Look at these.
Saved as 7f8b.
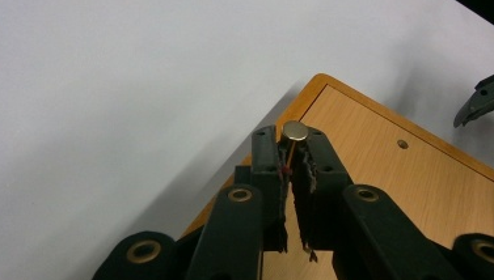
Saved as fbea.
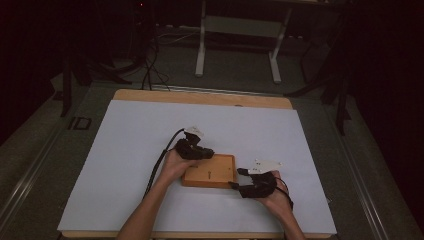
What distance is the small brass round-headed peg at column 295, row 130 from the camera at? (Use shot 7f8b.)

8.8 cm.

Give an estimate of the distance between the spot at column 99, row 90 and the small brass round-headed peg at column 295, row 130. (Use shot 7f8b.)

10.3 cm.

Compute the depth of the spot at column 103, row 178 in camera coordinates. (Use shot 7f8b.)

12.0 cm.

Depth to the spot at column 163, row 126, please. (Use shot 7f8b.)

14.0 cm.

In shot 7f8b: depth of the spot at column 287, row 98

17.3 cm.

